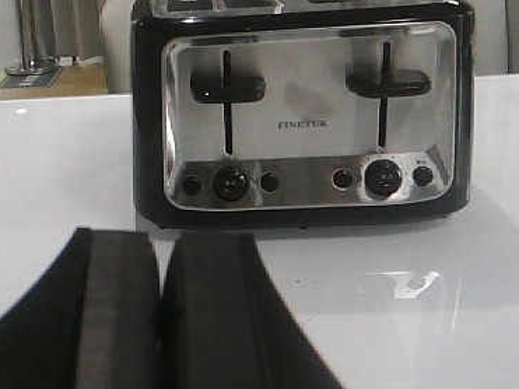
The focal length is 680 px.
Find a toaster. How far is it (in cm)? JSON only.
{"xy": [301, 100], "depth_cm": 51.0}
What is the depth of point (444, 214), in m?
0.53
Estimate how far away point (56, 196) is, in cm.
64.2
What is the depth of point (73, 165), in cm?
71.0
